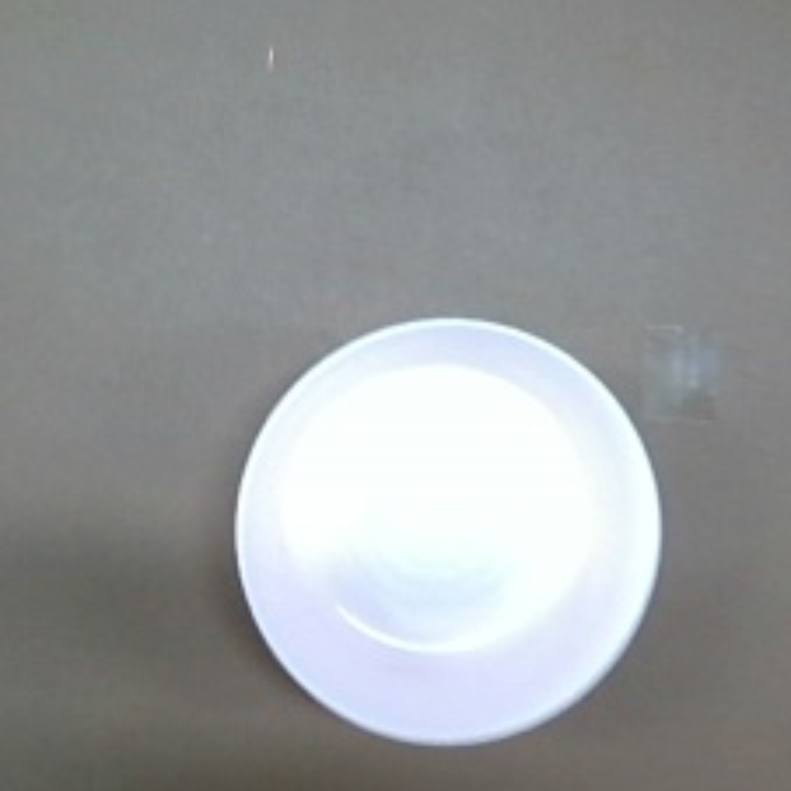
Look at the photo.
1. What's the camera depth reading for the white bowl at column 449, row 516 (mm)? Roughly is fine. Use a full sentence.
The photo places the white bowl at column 449, row 516 at a depth of 424 millimeters.
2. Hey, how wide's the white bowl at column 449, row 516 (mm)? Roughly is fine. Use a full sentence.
The width of the white bowl at column 449, row 516 is 129 millimeters.
